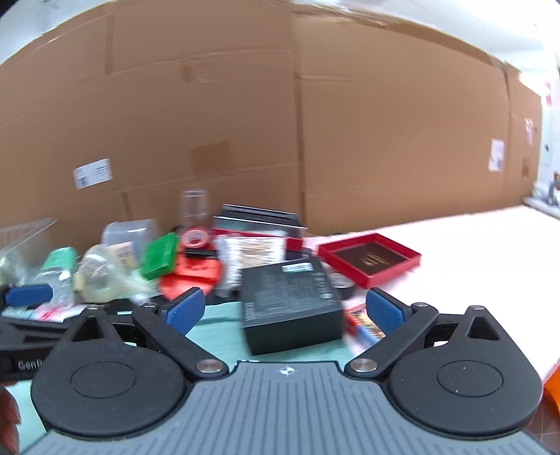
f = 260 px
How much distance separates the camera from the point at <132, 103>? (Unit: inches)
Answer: Depth: 13.9 inches.
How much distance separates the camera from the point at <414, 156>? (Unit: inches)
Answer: Depth: 20.2 inches.
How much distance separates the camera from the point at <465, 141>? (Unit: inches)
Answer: Depth: 20.8 inches.
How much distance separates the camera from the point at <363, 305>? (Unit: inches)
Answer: Depth: 10.5 inches.
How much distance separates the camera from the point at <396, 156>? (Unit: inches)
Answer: Depth: 19.8 inches.
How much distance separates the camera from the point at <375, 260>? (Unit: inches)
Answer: Depth: 14.3 inches.
